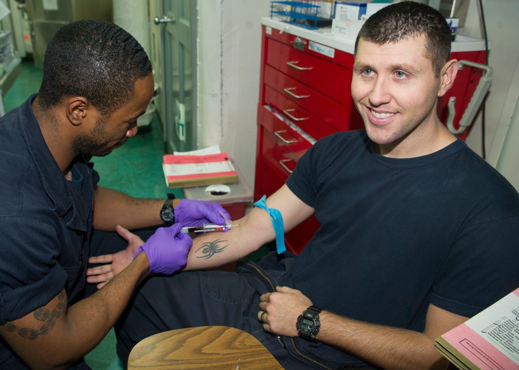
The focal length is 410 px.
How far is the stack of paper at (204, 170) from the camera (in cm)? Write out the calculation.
Endpoints: (163, 172), (234, 169)
Actual span ≈ 35.6 cm
Span in pixels = sqrt((234 - 163)^2 + (172 - 169)^2) = 71 px
Depth = focal length * actual span / span in pixels = 410 * 35.6 / 71 = 205.6 cm
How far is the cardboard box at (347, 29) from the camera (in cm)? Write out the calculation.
Endpoints: (332, 23), (363, 23)
Actual span ≈ 11.0 cm
Span in pixels = 363 - 332 = 31 px
Depth = focal length * actual span / span in pixels = 410 * 11.0 / 31 = 145.5 cm
